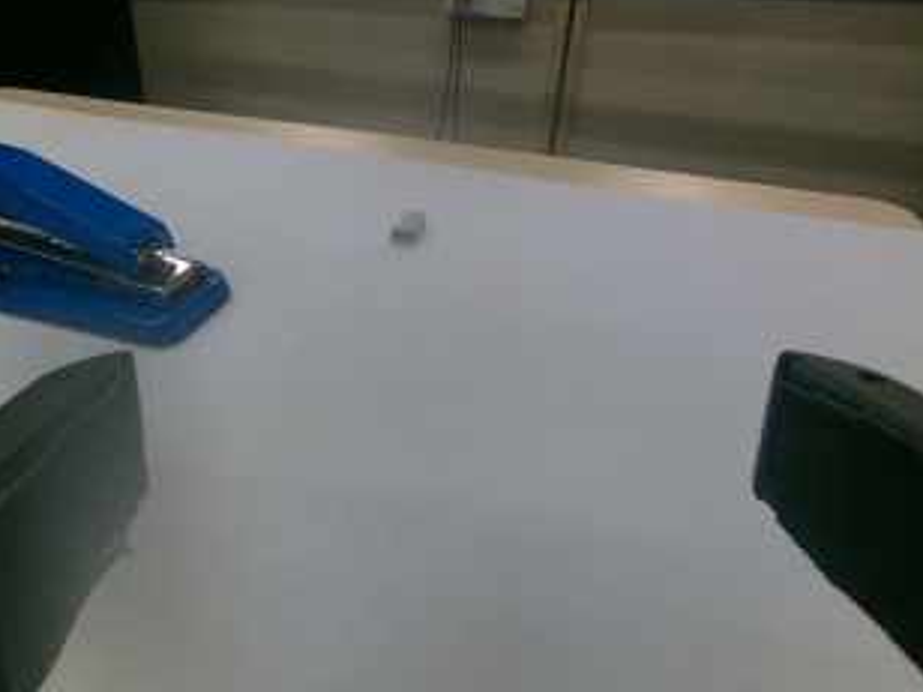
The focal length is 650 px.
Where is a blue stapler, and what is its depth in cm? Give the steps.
Position in the image: (61, 259)
Edge pixels: (49, 322), (85, 180)
Size in the image = √((85 - 49)² + (322 - 180)²) = 146 px
Real size ≈ 6.0 cm
Depth = focal length · real size / size in the image = 650 · 6.0 / 146 = 26.7 cm
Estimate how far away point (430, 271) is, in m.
0.304
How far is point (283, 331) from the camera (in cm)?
26.5
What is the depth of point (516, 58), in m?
1.399
